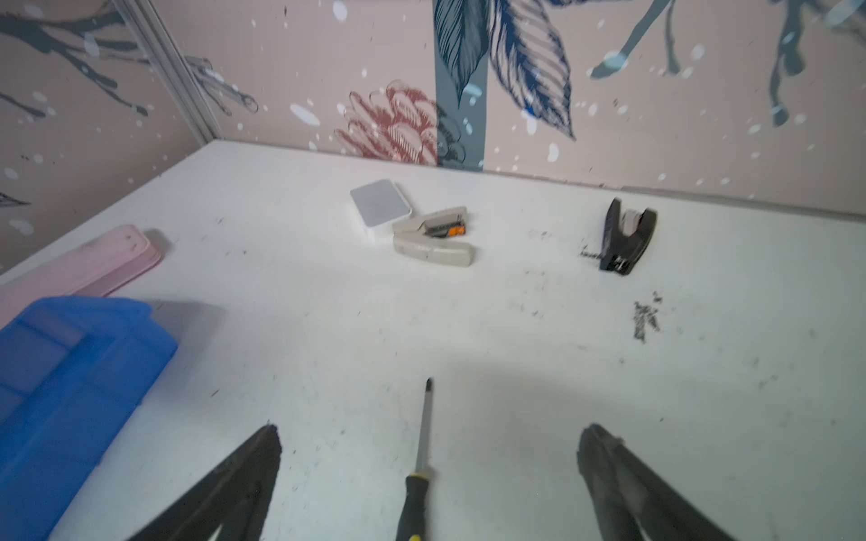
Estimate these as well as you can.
1. Which is horizontally closer to the right edge of the image, the black clip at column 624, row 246 or the beige stapler?
a: the beige stapler b: the black clip
b
2. If the camera panned left, would the black clip's distance from the centre of the view grow?
a: no b: yes
b
